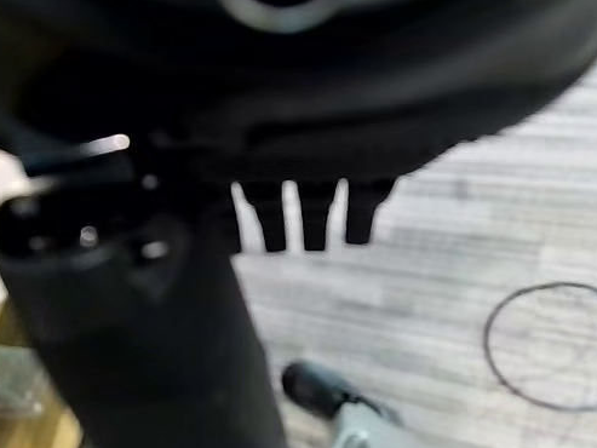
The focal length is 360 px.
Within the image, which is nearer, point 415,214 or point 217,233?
point 217,233

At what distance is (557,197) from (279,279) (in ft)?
1.339

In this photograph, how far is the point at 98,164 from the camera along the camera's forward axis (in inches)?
2.65

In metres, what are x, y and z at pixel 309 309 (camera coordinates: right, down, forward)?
(0.016, 0.128, 0.530)

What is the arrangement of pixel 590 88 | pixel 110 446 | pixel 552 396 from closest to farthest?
1. pixel 110 446
2. pixel 552 396
3. pixel 590 88

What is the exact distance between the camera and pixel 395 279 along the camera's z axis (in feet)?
1.671

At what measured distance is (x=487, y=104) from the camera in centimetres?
6.0

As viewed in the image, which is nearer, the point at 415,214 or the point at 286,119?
the point at 286,119

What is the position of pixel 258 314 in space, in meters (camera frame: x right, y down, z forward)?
(-0.062, 0.140, 0.550)

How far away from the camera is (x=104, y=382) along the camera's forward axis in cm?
6.8

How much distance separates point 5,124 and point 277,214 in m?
0.066

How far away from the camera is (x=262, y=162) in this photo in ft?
0.218

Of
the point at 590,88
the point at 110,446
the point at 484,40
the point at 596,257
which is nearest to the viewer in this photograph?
the point at 484,40

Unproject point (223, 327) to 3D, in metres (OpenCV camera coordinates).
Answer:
(-0.016, 0.022, 0.076)

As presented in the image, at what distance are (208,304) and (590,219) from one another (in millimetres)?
561

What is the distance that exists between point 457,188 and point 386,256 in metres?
0.142

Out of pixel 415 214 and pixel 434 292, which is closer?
pixel 434 292

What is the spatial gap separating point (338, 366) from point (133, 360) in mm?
470

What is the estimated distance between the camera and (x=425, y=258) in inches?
19.95

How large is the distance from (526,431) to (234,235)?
503 millimetres

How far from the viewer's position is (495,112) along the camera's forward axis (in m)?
0.061

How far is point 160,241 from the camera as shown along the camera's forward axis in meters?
0.066

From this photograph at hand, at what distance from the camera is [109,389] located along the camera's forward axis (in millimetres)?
68
